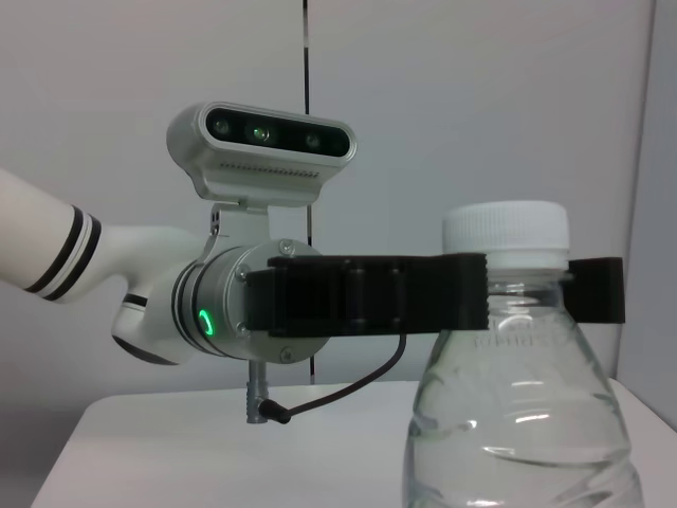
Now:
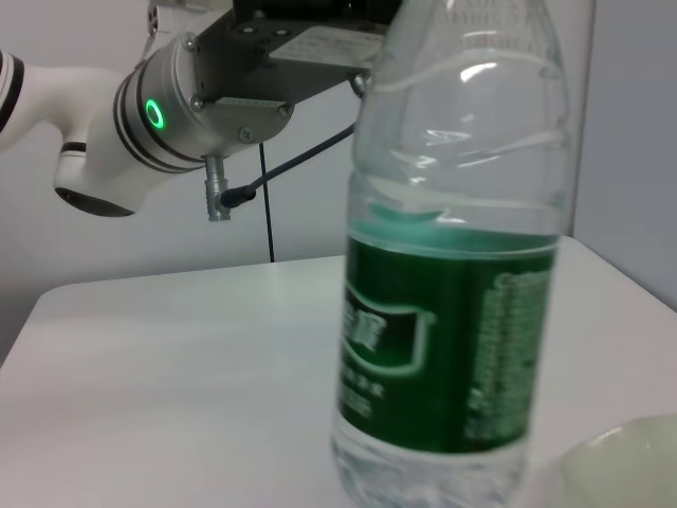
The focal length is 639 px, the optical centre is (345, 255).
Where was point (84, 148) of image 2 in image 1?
[144, 304]
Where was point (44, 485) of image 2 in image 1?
out of view
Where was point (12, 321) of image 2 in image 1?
[55, 429]
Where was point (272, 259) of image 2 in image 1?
[312, 379]
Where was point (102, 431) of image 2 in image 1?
out of view
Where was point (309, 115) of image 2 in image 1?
[356, 247]
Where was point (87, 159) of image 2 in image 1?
[148, 313]
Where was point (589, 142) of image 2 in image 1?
[634, 288]
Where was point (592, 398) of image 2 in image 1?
out of view
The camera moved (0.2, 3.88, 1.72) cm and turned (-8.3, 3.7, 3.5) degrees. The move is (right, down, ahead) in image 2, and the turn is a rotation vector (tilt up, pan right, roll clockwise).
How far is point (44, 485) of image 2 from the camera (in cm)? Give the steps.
In image 1: out of view, so can't triangulate
Depth ≈ 40.8 cm
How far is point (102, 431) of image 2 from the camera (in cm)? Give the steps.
In image 1: out of view, so can't triangulate
Depth ≈ 45.6 cm
